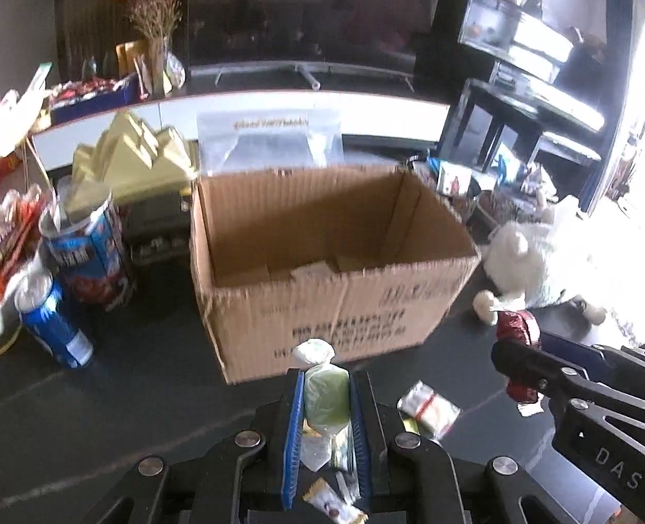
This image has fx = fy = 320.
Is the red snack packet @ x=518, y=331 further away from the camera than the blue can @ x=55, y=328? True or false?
false
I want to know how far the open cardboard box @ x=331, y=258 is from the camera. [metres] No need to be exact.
0.42
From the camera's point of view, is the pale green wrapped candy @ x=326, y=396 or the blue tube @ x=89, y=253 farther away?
blue tube
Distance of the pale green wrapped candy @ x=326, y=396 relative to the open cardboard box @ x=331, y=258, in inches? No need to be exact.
12
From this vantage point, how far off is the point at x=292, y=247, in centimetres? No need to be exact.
39
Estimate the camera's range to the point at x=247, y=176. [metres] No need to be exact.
0.30
